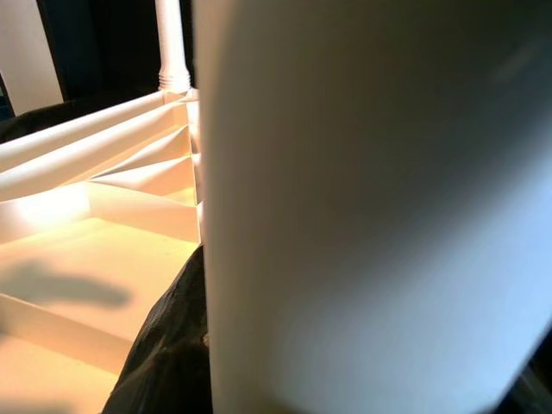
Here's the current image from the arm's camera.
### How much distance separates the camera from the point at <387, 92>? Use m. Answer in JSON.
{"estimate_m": 0.05}

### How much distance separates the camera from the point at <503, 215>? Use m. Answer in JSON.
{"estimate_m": 0.05}

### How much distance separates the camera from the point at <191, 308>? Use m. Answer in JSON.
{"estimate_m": 0.07}

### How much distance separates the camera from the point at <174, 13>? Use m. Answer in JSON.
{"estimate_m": 0.42}

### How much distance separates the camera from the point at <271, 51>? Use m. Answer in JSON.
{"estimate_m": 0.05}

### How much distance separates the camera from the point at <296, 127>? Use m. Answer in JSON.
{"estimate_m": 0.05}

